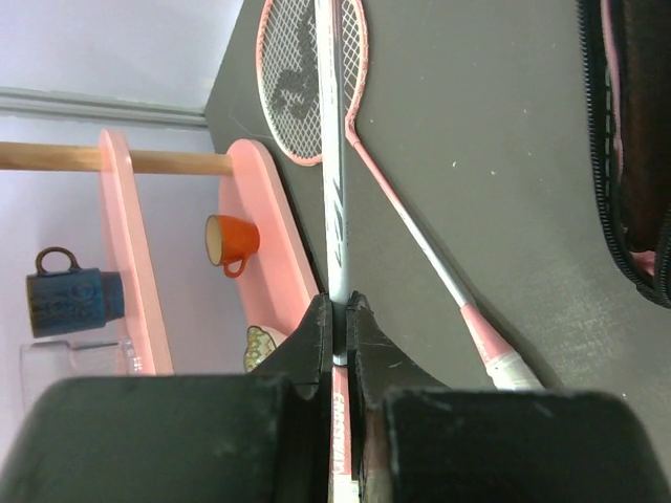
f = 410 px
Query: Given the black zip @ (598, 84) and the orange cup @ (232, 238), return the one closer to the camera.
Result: black zip
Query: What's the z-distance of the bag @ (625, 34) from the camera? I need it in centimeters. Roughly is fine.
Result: 21
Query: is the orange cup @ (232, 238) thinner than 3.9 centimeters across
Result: No
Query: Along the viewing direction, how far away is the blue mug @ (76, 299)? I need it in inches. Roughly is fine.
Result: 16
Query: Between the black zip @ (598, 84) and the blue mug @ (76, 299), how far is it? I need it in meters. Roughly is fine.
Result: 0.47
